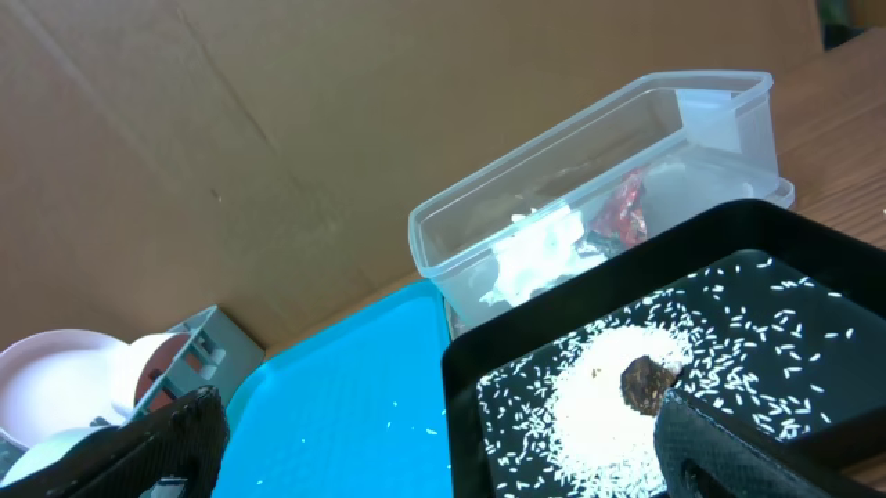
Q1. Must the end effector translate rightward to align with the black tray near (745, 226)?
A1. yes

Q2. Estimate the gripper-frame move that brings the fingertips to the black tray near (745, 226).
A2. right 233 mm, down 56 mm, forward 248 mm

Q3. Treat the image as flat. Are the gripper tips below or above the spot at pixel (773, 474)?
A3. above

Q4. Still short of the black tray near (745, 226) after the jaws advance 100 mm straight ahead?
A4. yes

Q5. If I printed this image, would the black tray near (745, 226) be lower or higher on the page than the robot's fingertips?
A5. higher

